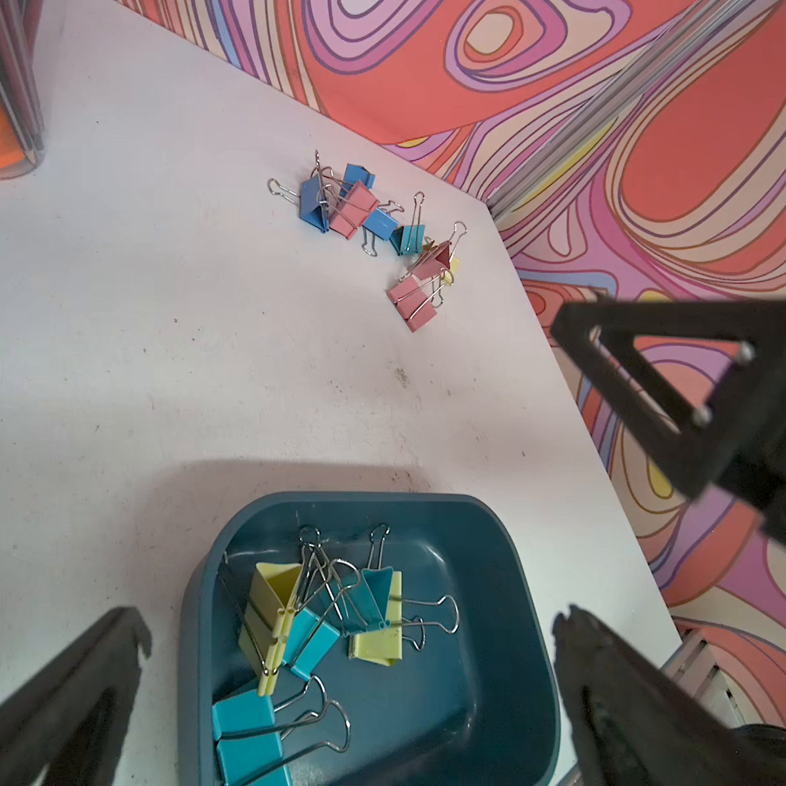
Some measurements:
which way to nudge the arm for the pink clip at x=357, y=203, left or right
right
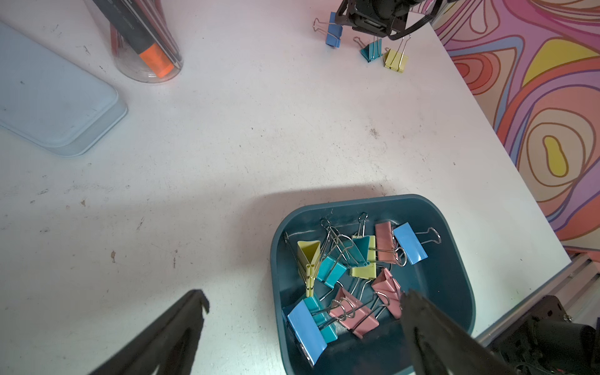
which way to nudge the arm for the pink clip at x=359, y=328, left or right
right
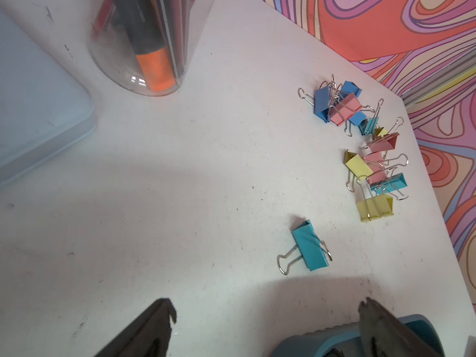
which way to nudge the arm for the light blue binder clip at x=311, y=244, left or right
right
